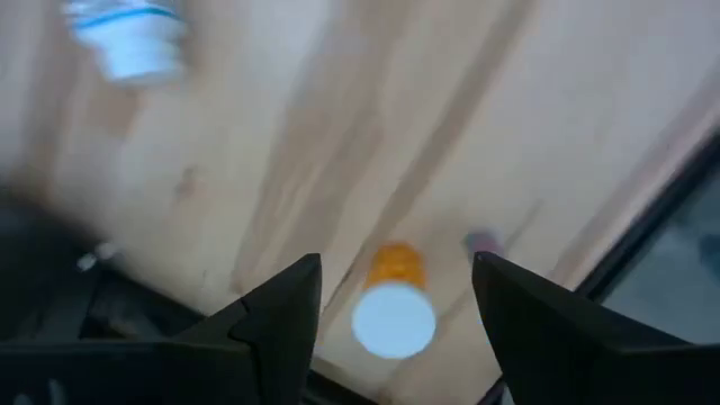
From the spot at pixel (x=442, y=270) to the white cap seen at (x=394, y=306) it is 0.075 metres.
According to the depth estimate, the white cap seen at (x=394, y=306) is 0.191 metres from the camera.
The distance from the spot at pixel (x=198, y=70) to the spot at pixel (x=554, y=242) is 0.259 metres.
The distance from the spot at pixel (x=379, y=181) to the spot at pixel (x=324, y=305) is 0.103 metres.
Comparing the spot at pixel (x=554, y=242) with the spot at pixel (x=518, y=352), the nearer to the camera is the spot at pixel (x=518, y=352).
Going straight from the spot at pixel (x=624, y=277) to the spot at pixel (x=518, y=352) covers 0.216 metres.
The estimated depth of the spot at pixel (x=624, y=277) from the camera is 0.243 metres.
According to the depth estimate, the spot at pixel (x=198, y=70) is 0.234 metres from the camera.
